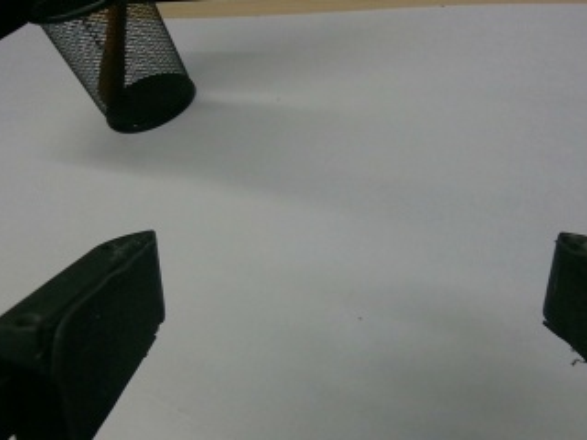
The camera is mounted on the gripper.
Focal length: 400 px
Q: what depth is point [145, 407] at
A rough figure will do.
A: roughly 18 cm
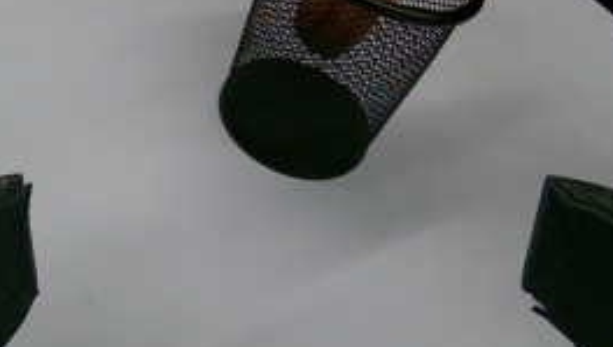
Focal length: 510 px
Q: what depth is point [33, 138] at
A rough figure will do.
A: roughly 21 cm
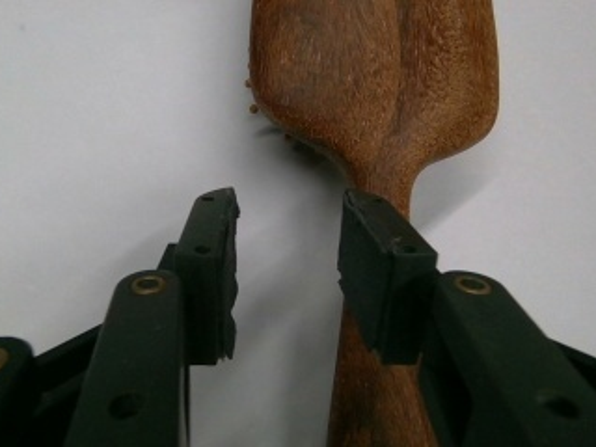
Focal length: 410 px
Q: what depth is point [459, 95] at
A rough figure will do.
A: roughly 13 cm
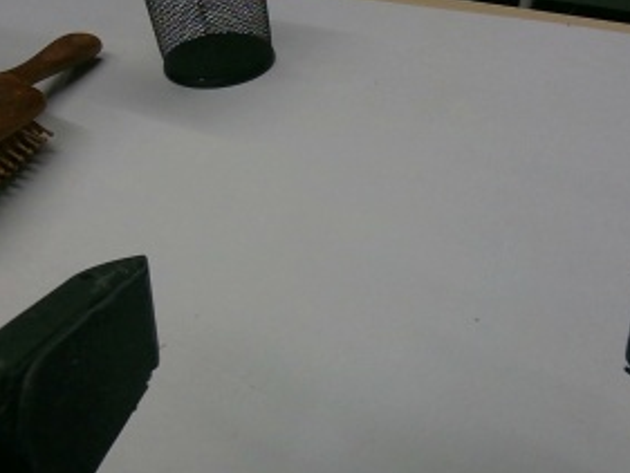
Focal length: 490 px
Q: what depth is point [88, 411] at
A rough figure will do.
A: roughly 7 cm
